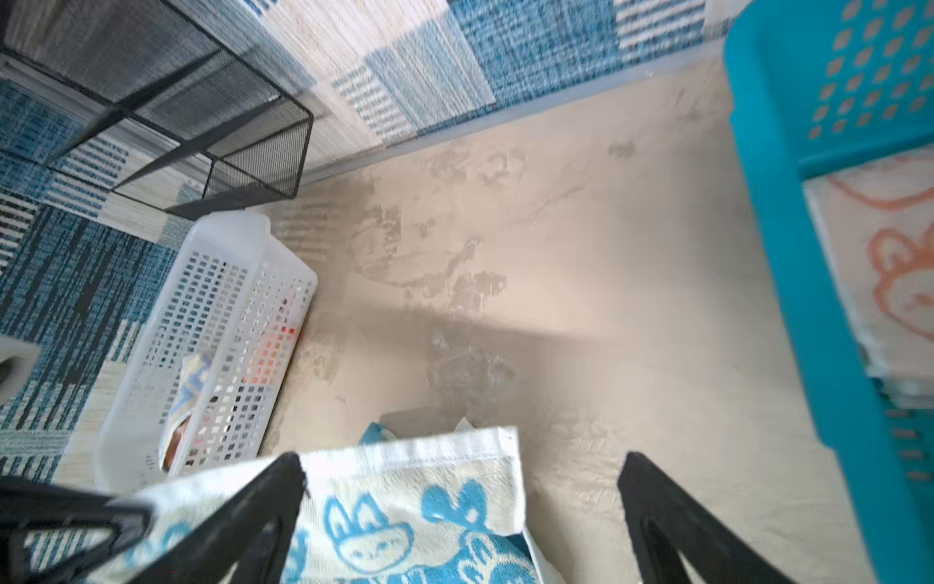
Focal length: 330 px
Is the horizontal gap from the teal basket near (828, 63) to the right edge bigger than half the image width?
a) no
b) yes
a
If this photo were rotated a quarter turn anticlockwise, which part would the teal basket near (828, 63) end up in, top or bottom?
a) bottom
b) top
b
